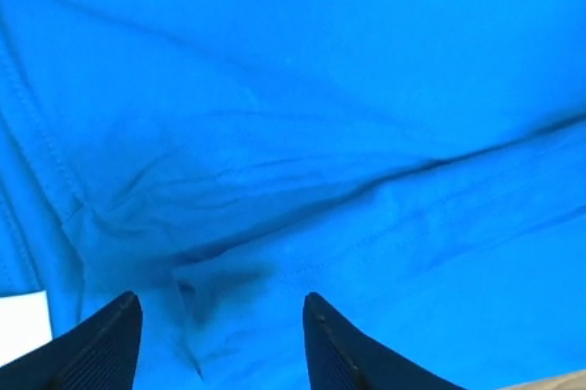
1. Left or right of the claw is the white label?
Left.
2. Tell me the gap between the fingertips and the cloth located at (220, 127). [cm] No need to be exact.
5 cm.
